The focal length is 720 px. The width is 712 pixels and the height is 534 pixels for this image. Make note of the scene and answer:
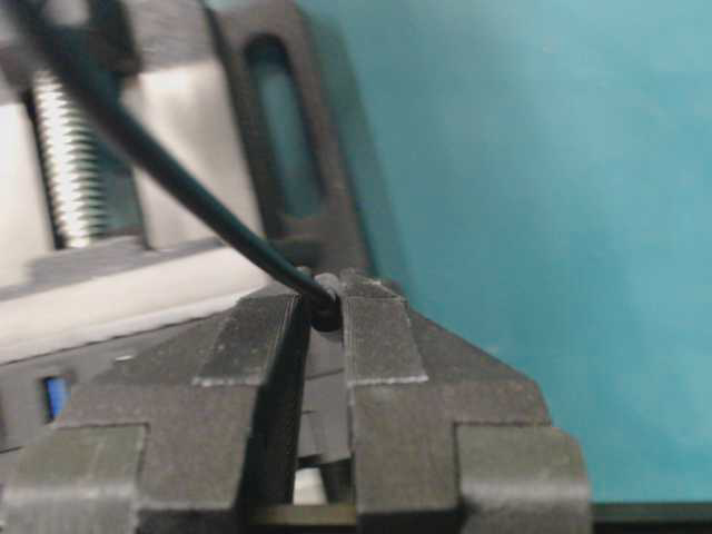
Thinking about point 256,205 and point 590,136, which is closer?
point 256,205

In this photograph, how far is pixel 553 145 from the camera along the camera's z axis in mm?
262

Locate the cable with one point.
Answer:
[166, 174]

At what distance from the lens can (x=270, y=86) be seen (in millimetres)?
265

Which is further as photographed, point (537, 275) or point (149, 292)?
point (537, 275)

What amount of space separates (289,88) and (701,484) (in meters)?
0.200

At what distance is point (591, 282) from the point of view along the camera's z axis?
0.255m

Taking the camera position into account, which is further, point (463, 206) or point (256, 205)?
point (463, 206)

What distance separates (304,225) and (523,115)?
91 millimetres

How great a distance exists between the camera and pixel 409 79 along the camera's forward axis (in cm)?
26.6

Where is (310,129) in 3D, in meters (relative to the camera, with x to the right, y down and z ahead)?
(-0.015, -0.052, 0.257)

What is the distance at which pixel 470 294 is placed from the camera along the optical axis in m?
0.254

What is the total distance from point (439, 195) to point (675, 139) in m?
0.089

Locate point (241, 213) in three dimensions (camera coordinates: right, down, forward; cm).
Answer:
(-3.5, -2.0, 22.9)

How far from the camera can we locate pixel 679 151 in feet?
0.859

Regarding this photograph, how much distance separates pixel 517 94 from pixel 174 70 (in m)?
0.122

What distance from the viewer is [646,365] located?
25.0 centimetres

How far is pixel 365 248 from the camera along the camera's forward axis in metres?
0.250
